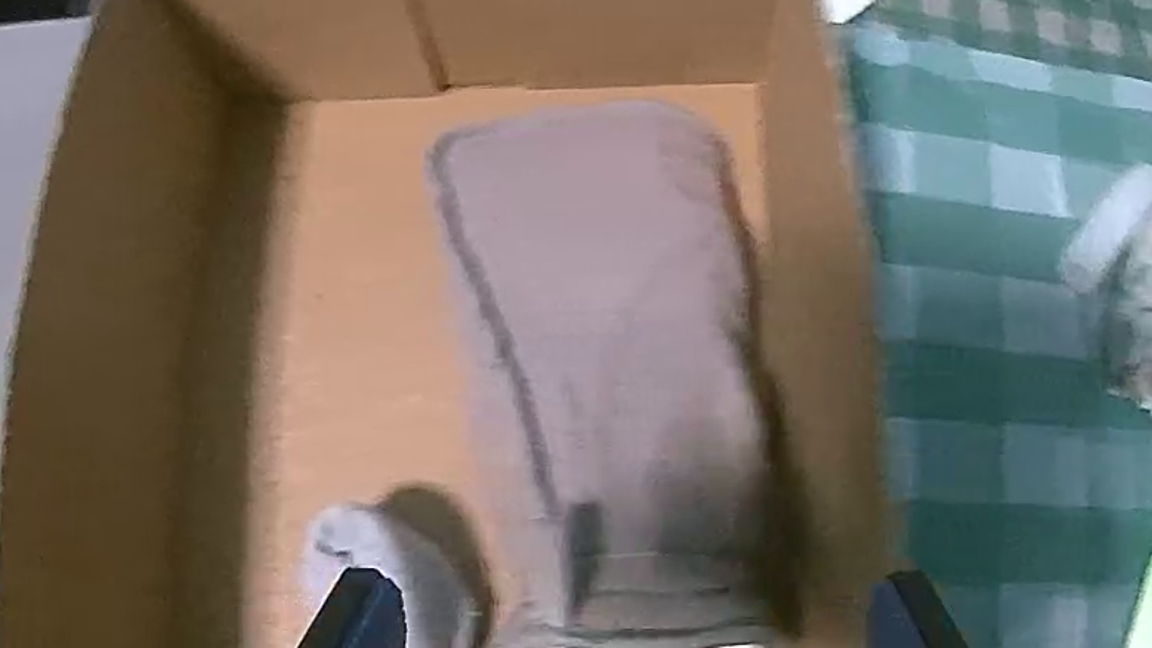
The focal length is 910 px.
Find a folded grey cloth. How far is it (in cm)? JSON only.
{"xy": [605, 358], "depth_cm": 27.9}
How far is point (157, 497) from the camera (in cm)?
28.2
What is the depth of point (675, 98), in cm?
34.5
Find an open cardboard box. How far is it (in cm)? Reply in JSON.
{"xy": [147, 299], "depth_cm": 28.0}
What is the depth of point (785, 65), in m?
0.285
